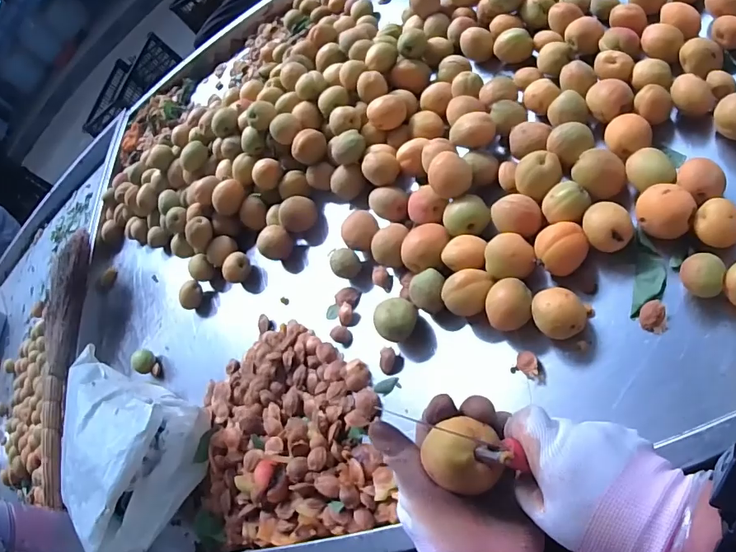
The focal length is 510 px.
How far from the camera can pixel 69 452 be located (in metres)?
0.539

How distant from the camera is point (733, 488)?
18.6 centimetres

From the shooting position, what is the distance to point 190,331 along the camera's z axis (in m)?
0.749

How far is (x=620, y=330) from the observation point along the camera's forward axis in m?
0.411

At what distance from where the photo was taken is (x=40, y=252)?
1.370 m

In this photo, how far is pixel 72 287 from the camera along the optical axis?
850 millimetres

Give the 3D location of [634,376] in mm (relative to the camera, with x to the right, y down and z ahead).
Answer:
(225, 88, 385)

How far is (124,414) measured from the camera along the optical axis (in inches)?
20.93

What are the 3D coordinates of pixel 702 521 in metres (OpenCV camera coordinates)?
(0.176, 0.139, 0.210)

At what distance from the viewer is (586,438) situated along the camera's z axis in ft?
0.835

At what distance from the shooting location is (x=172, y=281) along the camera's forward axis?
82.5 cm

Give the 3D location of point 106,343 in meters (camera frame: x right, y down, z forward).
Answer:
(-0.513, 0.116, 0.875)
